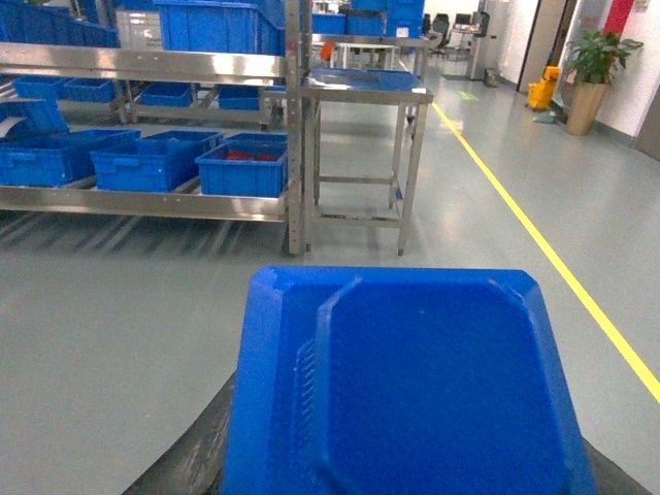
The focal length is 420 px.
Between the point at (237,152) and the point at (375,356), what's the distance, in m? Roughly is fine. 2.22 m.
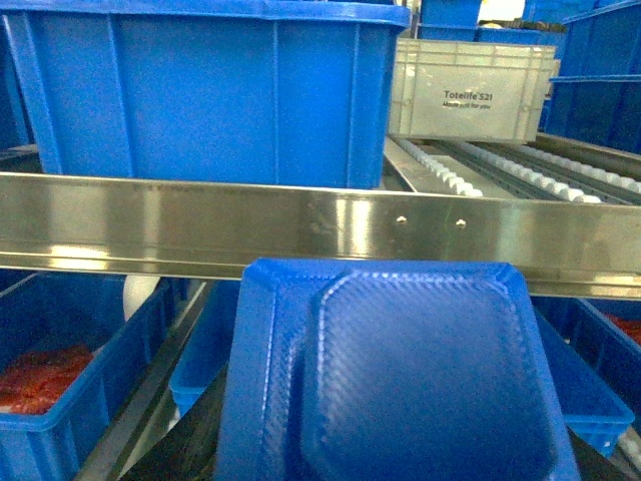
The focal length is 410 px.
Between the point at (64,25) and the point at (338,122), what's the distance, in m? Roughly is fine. 0.24 m.
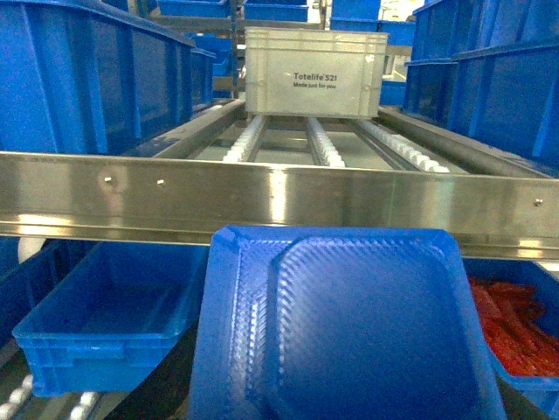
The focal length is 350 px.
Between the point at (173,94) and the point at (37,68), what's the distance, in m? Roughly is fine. 0.35 m.
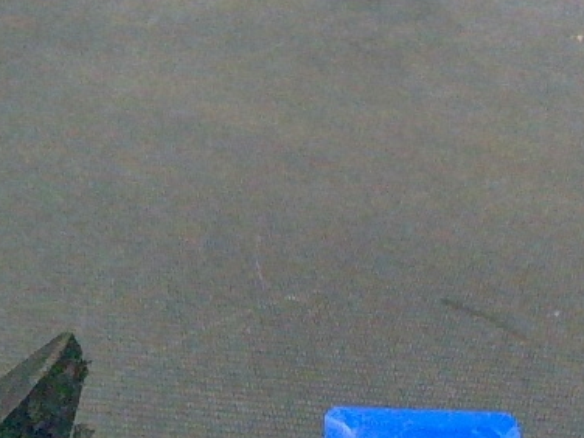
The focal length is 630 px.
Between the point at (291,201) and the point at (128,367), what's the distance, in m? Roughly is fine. 0.11 m.
